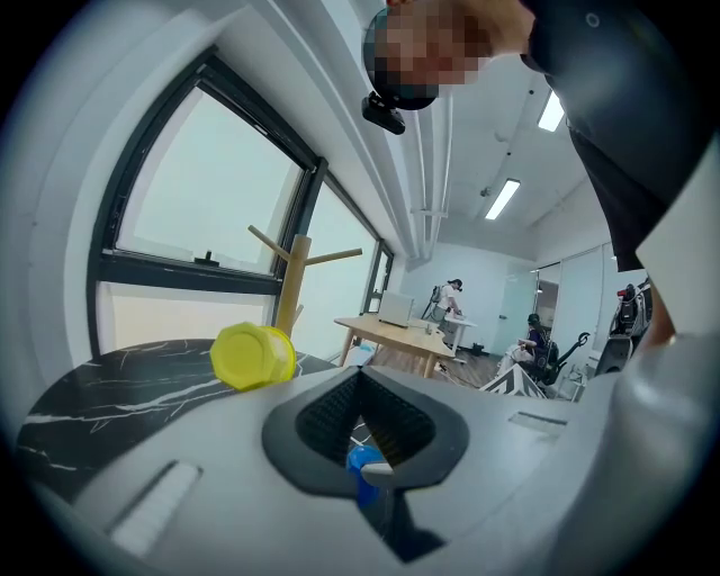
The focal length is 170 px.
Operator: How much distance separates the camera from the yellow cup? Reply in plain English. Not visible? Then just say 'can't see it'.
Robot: 10 cm from the camera.
